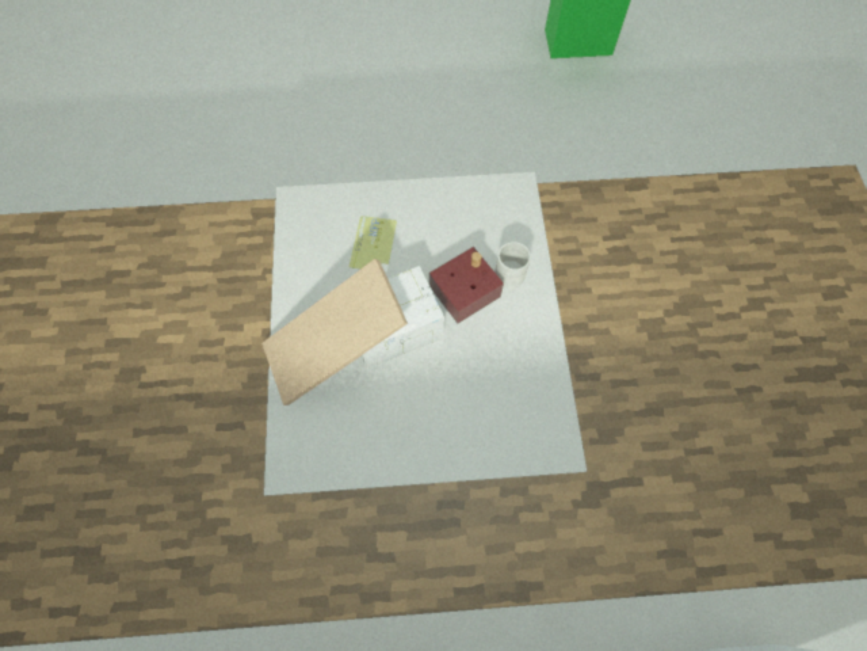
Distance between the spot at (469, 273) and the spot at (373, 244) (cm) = 15.3
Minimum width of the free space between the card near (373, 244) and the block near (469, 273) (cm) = 6.2
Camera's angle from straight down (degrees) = 24
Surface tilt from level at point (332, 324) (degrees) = 32
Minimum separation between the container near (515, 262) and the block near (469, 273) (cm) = 0.9
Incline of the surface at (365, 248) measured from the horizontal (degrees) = 0
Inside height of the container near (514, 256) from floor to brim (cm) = 4.5
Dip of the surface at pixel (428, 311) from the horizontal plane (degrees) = 0
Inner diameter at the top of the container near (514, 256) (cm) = 3.9
